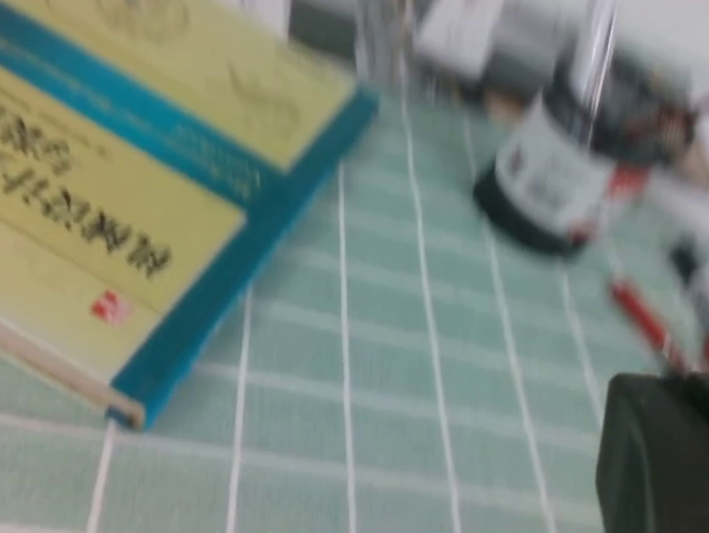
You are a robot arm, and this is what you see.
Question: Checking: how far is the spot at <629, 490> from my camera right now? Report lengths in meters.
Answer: Around 0.102 meters

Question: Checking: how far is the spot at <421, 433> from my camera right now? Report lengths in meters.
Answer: Around 0.358 meters

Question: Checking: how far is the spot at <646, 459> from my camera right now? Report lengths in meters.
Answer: Around 0.091 meters

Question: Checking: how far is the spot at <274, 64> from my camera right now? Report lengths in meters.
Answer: Around 0.462 meters

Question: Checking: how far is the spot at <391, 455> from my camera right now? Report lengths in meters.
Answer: Around 0.344 meters

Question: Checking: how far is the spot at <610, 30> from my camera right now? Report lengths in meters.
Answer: Around 0.443 meters

